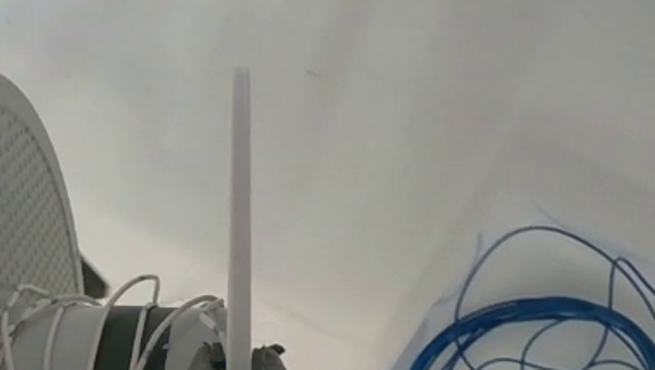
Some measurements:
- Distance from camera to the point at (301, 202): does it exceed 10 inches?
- Yes.
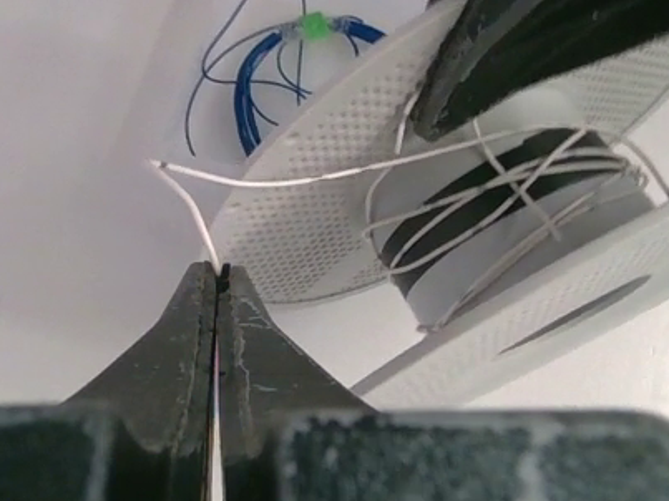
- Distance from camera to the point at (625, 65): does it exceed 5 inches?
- Yes.
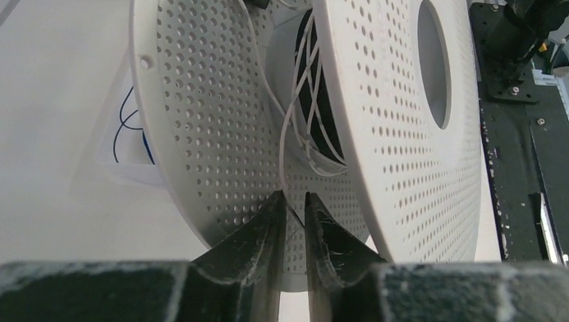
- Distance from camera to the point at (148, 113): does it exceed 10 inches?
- No.
